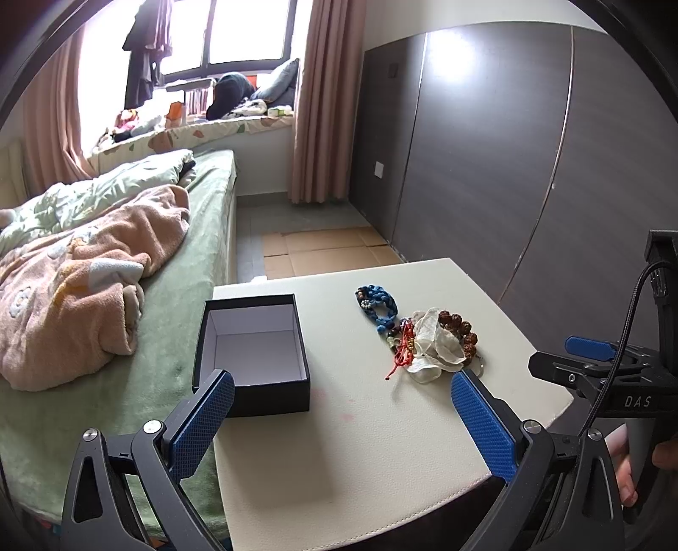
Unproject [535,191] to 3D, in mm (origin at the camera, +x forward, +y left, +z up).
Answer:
(544, -551, 292)

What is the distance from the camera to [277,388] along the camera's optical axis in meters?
0.204

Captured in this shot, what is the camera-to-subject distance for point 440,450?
21.5 centimetres

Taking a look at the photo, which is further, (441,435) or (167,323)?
(167,323)

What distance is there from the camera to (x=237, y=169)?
1.497 meters

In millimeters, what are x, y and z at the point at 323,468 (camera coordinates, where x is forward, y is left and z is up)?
(198, 15, -157)

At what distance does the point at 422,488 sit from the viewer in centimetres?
18.3

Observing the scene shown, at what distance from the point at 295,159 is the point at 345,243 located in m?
0.640

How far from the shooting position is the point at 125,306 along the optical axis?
0.850ft

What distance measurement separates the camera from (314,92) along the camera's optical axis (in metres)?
1.206

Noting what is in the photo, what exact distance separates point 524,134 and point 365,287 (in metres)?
0.694

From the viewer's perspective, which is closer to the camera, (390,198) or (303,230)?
(390,198)

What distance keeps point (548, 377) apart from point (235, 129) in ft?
5.979

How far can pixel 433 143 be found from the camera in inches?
35.89

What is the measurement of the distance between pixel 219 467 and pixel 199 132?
5.838 feet

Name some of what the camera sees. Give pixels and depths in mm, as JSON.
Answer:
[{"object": "bed", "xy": [178, 339], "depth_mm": 289}, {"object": "black box", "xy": [254, 394], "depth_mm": 202}]

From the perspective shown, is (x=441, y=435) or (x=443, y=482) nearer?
(x=443, y=482)

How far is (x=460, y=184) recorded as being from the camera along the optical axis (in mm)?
834
